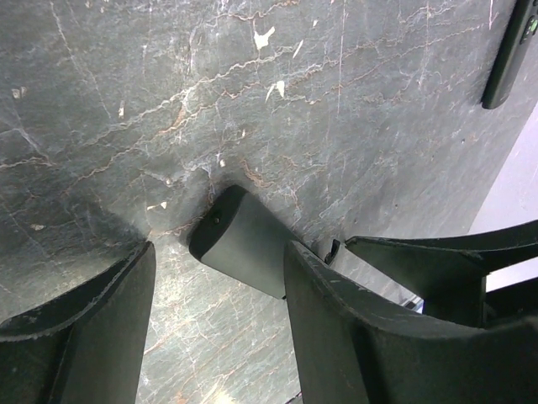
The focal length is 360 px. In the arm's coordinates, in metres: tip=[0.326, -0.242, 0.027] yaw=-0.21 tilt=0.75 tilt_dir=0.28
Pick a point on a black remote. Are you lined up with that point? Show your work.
Black remote: pixel (505, 66)
Where the gripper would land, going straight down: (202, 236)
Gap right in the image ≈ 0.335 m
Gap up in the image ≈ 0.027 m
Image right, in the arm's axes = (cos(yaw), sin(yaw)) = (cos(-0.21), sin(-0.21)) = (0.978, -0.208)
Image up, in the arm's axes = (-sin(yaw), cos(yaw)) = (0.208, 0.978)
Move = gap right * image right + gap up * image up = 0.335 * (0.978, -0.208) + 0.027 * (0.208, 0.978) = (0.333, -0.043) m
New position = tip + move = (0.326, -0.242) + (0.333, -0.043) = (0.659, -0.285) m
Length of the move = sqrt(0.333^2 + (-0.043)^2) = 0.336 m
Lined up (within 0.02 m)? 0.336 >= 0.02, so no
